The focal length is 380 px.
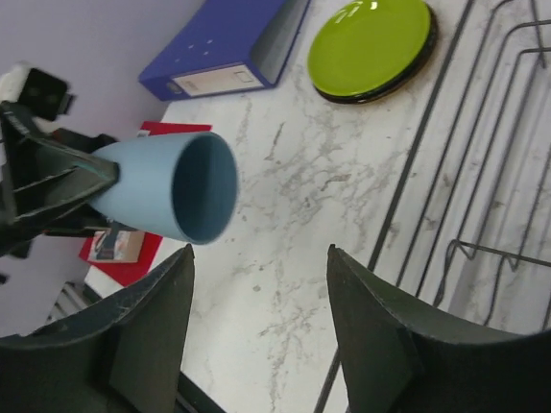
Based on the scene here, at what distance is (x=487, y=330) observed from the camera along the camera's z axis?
70 mm

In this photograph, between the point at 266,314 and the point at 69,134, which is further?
the point at 266,314

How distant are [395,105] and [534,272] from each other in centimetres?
23.0

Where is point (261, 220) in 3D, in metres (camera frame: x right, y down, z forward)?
(-0.019, 0.018, 0.499)

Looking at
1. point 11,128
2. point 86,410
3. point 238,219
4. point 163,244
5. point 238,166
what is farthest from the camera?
point 163,244

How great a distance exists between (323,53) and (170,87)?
1.124 feet

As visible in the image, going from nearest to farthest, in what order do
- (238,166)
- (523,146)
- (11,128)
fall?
(11,128)
(523,146)
(238,166)

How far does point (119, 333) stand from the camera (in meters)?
0.071

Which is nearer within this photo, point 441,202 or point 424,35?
point 441,202

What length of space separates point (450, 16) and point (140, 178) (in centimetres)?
40.9

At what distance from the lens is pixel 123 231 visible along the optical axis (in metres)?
0.646

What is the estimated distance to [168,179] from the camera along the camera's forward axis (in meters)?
0.232

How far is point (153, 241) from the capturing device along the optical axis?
62.9cm

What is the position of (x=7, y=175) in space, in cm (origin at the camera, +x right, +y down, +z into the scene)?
(-19.4, -2.3, 26.3)

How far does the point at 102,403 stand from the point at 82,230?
0.285 metres

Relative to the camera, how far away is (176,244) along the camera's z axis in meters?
0.589

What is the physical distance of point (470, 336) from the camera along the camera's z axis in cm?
6.4

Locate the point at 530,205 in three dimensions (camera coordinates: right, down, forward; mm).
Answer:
(216, -1, 321)

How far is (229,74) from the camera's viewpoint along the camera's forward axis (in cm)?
58.4

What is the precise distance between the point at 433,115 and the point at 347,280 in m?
0.350

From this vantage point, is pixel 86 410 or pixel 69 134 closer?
pixel 86 410

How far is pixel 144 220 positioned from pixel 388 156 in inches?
11.04

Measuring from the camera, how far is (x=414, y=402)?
0.066 meters
